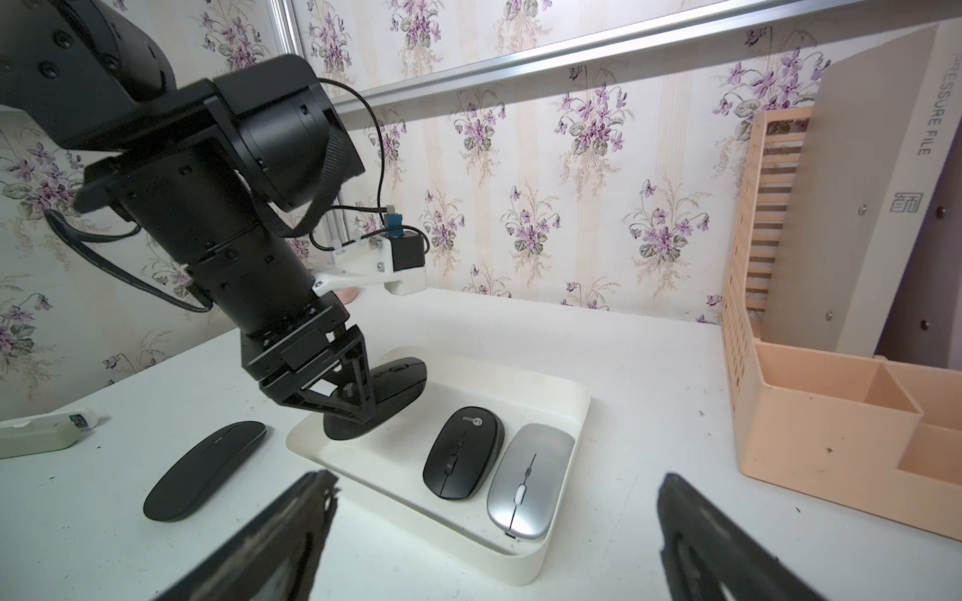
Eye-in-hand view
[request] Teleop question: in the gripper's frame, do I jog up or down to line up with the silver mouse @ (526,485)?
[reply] down
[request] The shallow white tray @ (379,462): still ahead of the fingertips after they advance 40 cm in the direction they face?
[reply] No.
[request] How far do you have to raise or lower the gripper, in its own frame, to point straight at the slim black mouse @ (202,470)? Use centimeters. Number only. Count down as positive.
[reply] 20.4
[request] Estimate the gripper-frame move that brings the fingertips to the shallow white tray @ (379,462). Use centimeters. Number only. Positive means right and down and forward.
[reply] -10.8, 20.3, 17.4
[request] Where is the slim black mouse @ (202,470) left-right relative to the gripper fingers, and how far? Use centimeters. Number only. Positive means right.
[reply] -28.1
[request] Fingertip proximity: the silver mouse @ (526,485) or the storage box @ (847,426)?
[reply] silver mouse
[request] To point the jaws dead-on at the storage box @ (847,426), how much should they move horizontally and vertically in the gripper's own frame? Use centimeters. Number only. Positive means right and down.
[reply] 25.5, 9.3
